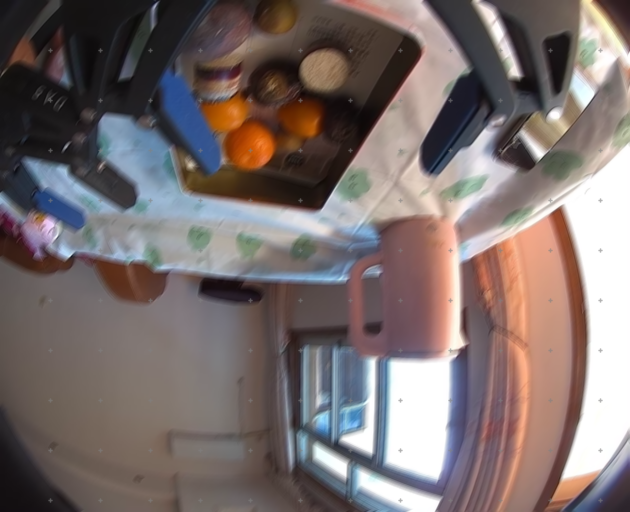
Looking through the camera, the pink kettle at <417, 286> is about 32.2 centimetres away.
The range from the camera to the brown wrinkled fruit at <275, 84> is 13.3 centimetres.
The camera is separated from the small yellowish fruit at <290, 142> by 19.1 centimetres.
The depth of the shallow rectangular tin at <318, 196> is 25.6 centimetres.
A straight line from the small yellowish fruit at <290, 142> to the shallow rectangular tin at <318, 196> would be 7.8 centimetres long.
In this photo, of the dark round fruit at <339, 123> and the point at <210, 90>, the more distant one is the dark round fruit at <339, 123>.
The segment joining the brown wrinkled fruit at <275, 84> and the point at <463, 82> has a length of 11.9 centimetres.
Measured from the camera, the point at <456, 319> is 29.9 centimetres away.
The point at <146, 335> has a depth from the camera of 180.3 centimetres.
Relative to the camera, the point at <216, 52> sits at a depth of 9.5 centimetres.
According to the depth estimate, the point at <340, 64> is 11.7 centimetres from the camera.
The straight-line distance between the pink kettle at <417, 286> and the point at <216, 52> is 34.5 centimetres.
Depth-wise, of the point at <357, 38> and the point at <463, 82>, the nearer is the point at <463, 82>.
